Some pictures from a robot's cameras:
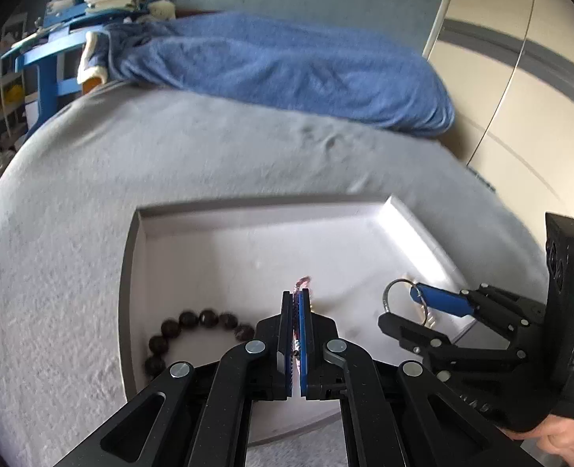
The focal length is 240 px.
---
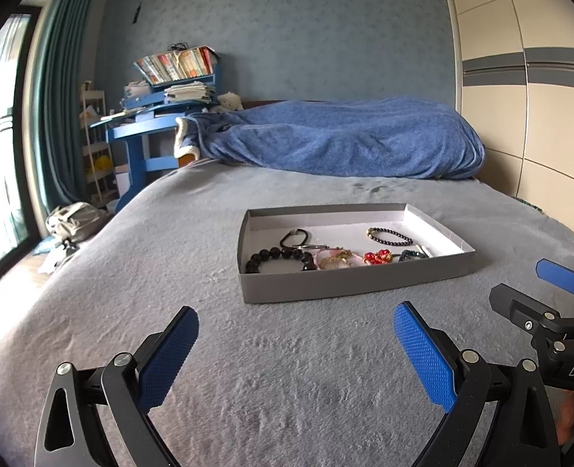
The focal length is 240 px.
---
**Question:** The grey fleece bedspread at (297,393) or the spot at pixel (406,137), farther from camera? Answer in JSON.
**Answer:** {"value": "spot at pixel (406,137)"}

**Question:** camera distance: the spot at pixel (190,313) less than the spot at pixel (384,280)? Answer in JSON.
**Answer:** {"value": true}

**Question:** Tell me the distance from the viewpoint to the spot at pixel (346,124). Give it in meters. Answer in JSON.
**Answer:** {"value_m": 1.017}

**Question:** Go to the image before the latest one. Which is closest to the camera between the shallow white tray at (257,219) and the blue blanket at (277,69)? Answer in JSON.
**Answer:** {"value": "shallow white tray"}

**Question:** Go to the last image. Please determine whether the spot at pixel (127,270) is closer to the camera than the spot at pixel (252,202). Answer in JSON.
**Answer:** {"value": true}

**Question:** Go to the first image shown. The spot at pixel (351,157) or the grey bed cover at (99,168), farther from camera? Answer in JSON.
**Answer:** {"value": "spot at pixel (351,157)"}

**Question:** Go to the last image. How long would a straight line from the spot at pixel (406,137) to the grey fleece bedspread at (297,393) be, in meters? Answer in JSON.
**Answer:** {"value_m": 1.047}

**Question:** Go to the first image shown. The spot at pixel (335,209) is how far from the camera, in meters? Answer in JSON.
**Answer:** {"value_m": 0.268}

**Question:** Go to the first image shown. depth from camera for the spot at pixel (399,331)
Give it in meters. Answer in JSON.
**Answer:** {"value_m": 0.141}

